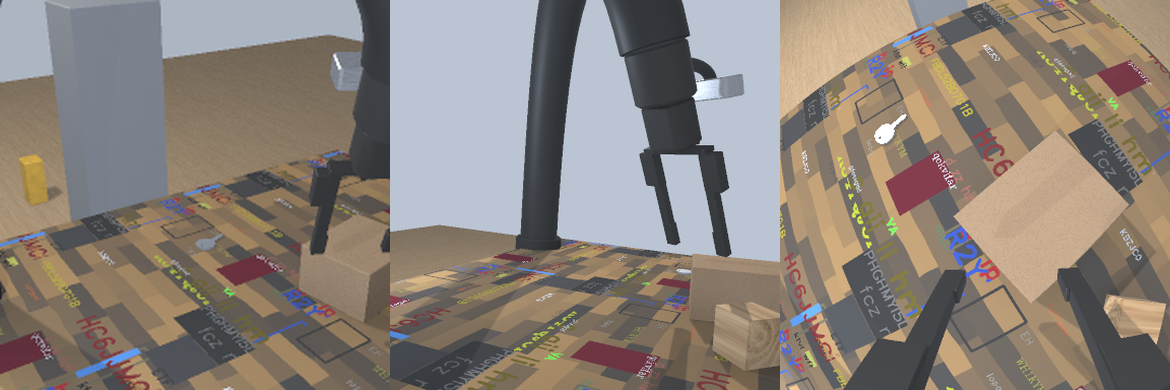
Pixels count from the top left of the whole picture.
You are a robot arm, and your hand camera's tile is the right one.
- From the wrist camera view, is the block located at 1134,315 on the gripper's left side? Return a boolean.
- false
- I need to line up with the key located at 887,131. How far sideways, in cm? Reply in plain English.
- With respect to the gripper tips, the lateral displacement of the key located at 887,131 is 14.4 centimetres left.
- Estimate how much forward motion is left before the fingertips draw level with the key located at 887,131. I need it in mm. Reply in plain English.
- Ignoring sideways offset, the key located at 887,131 is ahead of the fingertips along the gripper's pointing direction by 128 millimetres.
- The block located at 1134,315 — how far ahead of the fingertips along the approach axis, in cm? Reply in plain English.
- Looking down the gripper's axis, the fingertips are behind the block located at 1134,315 by 1.4 centimetres.
